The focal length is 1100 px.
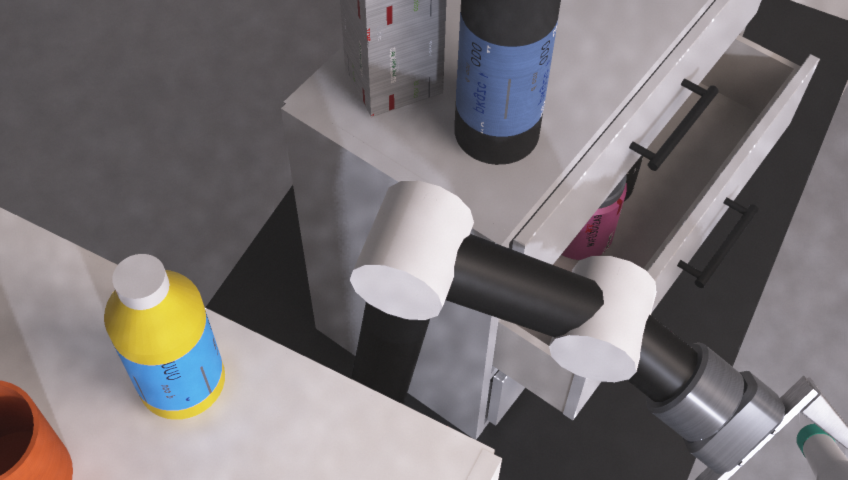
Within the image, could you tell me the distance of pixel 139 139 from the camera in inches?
102.00

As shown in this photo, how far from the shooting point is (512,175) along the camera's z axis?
0.948m

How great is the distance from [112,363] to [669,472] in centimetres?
72.1

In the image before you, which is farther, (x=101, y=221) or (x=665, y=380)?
(x=101, y=221)

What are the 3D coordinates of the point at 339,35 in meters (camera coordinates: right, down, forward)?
(-0.214, -0.518, 2.774)

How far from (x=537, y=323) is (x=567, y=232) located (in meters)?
0.293

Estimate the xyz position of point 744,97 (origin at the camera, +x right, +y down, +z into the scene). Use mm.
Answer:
(388, -173, 1327)

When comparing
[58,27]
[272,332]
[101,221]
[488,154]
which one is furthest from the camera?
[58,27]

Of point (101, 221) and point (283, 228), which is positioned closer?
point (283, 228)

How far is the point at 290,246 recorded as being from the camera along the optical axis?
140.5 centimetres

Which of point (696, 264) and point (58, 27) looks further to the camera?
point (58, 27)

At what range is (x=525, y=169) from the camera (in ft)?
3.122

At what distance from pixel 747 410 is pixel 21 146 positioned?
216.6 cm

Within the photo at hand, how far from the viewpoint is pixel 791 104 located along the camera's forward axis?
1.233 m

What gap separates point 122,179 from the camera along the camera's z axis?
2528 millimetres

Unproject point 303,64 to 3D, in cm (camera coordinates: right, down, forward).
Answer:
(-29.9, -43.6, 272.1)

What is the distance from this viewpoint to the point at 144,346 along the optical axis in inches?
25.46

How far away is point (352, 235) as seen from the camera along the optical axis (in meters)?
1.081

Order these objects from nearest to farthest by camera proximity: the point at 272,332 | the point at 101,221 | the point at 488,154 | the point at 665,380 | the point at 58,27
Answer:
the point at 665,380
the point at 488,154
the point at 272,332
the point at 101,221
the point at 58,27

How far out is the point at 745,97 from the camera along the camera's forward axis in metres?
1.326

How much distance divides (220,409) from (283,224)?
0.703 meters

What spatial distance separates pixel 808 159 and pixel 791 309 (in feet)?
3.117

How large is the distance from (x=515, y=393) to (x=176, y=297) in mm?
669
